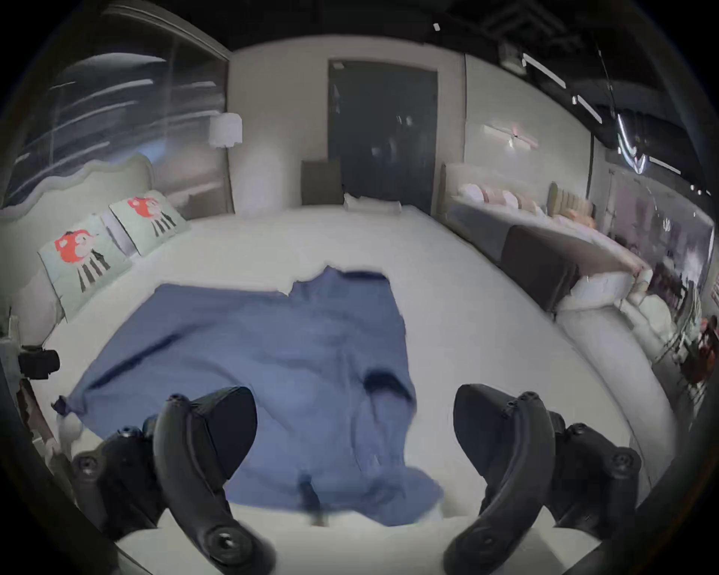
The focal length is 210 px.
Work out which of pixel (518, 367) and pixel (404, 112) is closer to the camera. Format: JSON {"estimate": "pixel (518, 367)"}
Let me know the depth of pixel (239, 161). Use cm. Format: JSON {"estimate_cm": 219}
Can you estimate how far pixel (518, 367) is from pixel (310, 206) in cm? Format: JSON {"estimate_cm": 194}
